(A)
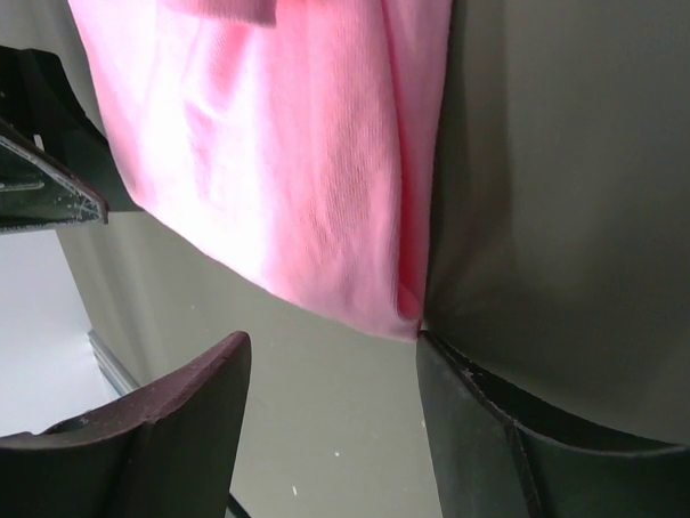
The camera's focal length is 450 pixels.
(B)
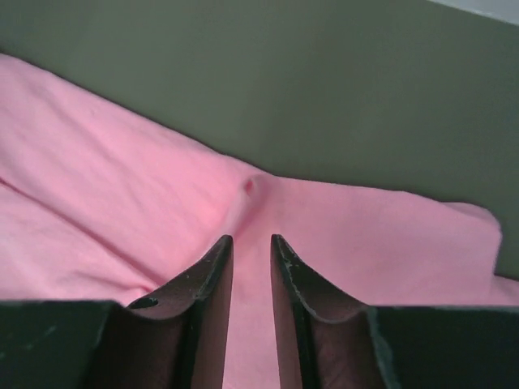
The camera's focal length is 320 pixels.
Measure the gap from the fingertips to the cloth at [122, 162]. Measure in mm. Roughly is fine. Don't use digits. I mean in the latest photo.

One hundred sixty millimetres

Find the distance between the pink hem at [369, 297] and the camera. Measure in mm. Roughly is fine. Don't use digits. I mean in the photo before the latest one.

One hundred twenty-five millimetres

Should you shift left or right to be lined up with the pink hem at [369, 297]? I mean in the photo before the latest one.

Right

